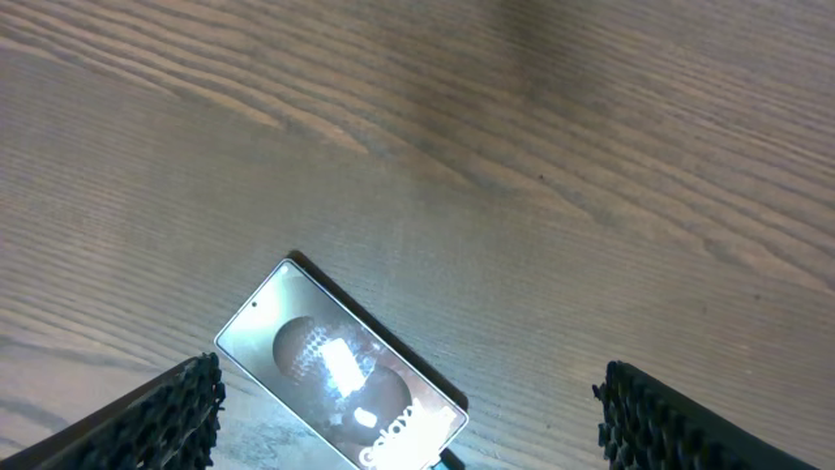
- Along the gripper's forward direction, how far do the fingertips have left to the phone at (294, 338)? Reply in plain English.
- The along-axis distance from the fingertips to the phone works out to 149 mm.
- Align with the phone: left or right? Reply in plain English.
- With respect to the fingers, the phone is located on the left.
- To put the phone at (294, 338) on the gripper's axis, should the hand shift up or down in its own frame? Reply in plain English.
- For pointing at the phone at (294, 338), the required vertical shift in the tool frame is down.
